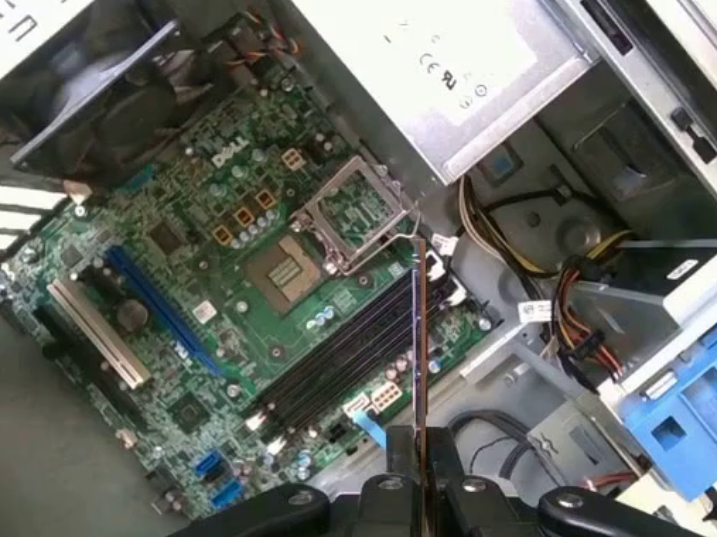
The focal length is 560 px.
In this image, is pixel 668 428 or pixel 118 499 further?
pixel 118 499

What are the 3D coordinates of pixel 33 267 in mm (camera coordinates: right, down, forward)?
(-217, 0, 380)

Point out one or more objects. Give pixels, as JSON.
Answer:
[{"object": "ram", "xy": [417, 349]}]

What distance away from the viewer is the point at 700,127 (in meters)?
0.210

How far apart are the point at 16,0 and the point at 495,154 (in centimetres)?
33.2

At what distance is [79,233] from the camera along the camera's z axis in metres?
0.378

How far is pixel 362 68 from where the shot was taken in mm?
224

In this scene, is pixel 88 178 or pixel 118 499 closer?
pixel 88 178

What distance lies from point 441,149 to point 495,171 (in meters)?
0.162

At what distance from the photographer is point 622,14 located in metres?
0.208

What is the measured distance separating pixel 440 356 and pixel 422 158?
0.587ft

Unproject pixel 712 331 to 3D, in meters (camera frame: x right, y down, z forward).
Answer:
(0.143, 0.026, 0.219)

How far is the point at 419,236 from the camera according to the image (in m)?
0.370

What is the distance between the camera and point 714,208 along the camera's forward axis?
0.731ft

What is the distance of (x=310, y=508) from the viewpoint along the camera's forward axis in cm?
10.4

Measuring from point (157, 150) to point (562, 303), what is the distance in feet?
0.834

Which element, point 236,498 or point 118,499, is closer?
point 118,499

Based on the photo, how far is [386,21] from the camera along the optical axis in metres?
0.223
